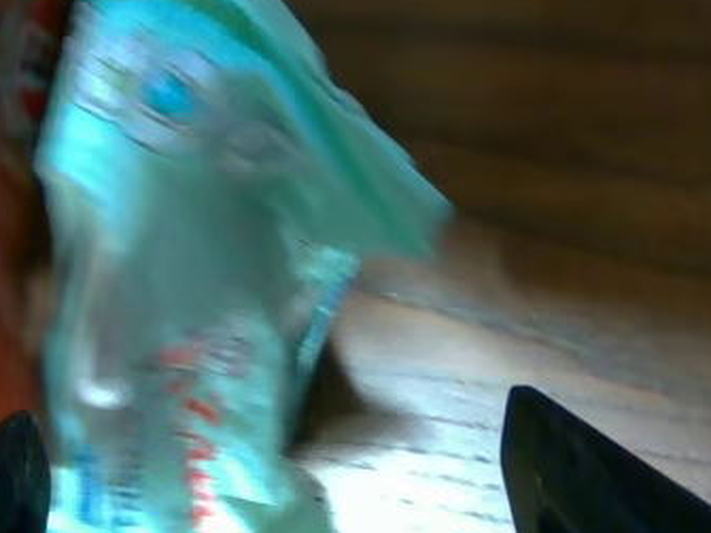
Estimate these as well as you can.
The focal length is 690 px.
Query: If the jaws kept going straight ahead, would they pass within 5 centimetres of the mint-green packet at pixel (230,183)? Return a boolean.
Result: True
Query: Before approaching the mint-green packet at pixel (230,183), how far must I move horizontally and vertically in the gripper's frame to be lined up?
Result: Go 0.3 centimetres left and 3.5 centimetres up.
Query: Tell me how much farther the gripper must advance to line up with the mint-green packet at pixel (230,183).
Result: That'd be 1.7 centimetres.
